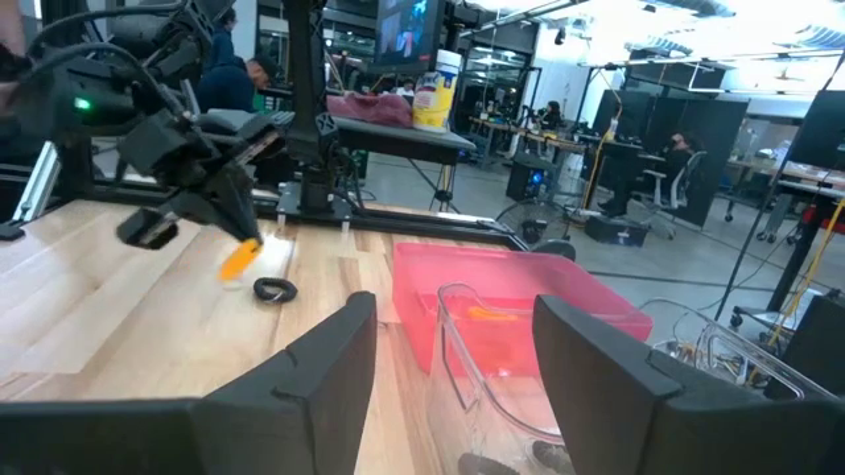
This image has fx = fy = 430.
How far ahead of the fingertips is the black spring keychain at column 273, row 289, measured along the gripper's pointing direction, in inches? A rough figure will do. Approximately 14 in.
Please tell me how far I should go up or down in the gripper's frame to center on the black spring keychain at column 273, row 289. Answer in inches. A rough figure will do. Down 7 in.
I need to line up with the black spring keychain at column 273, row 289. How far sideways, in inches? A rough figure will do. Left 7 in.
